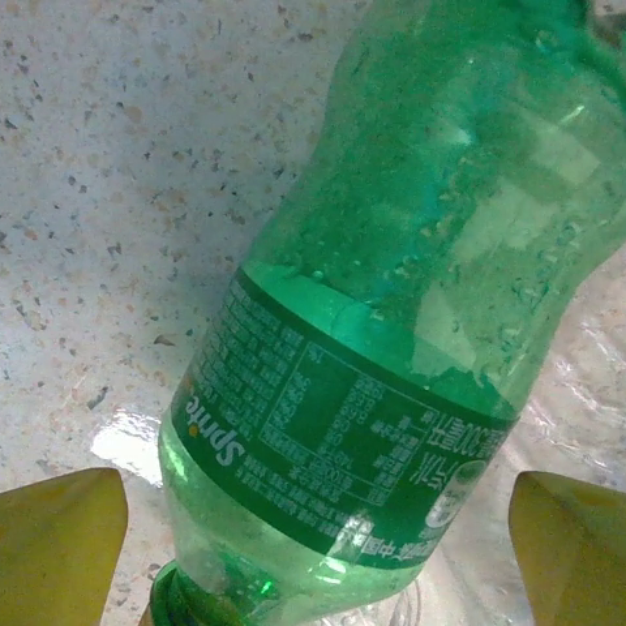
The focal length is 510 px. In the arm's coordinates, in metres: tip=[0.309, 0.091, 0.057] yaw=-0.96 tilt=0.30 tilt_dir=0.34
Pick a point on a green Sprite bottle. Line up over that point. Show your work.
Green Sprite bottle: at (414, 300)
Spot straight below the gripper: (315, 498)
Offset right in the picture ≈ 0.015 m
Offset up in the picture ≈ 0.039 m
Picture right, in the arm's axes = (cos(yaw), sin(yaw)) = (cos(-0.96), sin(-0.96)) = (0.574, -0.819)
Picture up, in the arm's axes = (-sin(yaw), cos(yaw)) = (0.819, 0.574)
Move = offset right · picture right + offset up · picture up = 0.015 · (0.574, -0.819) + 0.039 · (0.819, 0.574) = (0.041, 0.010) m
Target = tip + move = (0.309, 0.091) + (0.041, 0.010) = (0.350, 0.101) m
Distance to move = √(0.041² + 0.010²) = 0.042 m
Lined up to begin with (within 0.02 m)? 0.042 ≥ 0.02, so no
